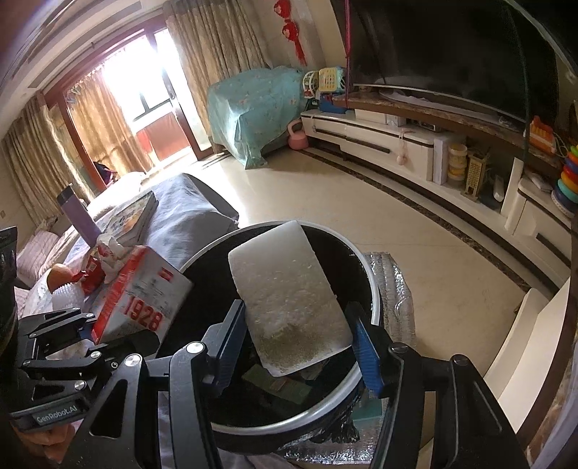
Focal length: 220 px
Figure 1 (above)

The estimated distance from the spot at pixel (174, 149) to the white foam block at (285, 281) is 3.8 m.
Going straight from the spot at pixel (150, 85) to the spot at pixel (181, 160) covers 1.5 m.
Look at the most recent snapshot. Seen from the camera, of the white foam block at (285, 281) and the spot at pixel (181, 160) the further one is the spot at pixel (181, 160).
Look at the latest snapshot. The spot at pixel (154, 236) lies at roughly 0.3 m from the camera.
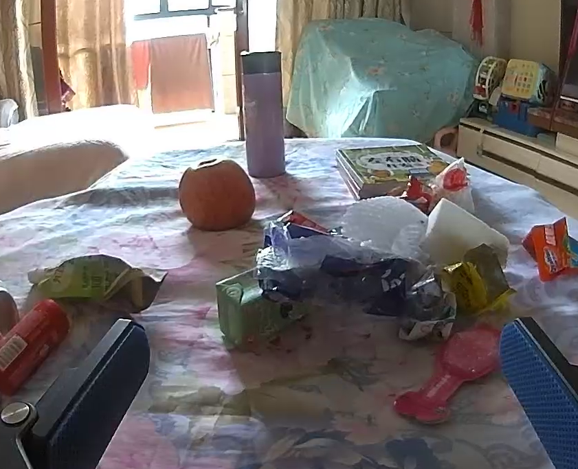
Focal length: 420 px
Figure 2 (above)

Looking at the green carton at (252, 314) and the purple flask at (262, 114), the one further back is the purple flask.
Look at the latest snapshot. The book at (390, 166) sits 0.6 m from the camera.
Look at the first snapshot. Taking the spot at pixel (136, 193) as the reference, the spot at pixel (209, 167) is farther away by 0.5 m.
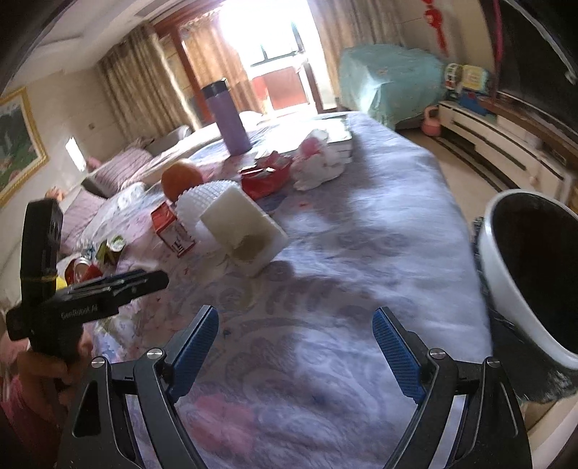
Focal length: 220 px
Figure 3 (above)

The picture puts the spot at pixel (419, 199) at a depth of 0.2 m.
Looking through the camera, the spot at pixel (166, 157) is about 1.5 m away.
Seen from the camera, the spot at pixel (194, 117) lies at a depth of 2.0 m.
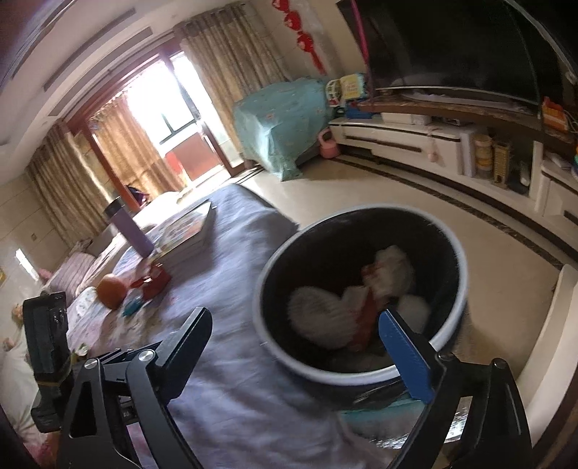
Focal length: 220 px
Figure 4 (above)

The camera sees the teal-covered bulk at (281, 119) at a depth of 1.5 m.
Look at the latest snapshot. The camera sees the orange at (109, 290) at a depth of 0.4 m.
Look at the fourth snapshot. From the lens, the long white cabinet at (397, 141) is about 1.0 m away.
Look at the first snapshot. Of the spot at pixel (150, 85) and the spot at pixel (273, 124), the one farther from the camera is the spot at pixel (150, 85).
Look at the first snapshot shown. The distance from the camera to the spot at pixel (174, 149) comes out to 2.9 m.
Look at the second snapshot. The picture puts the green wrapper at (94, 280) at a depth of 0.3 m.
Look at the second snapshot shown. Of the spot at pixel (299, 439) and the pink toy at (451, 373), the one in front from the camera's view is the spot at pixel (299, 439).
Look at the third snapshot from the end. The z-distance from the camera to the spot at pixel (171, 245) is 0.4 m.
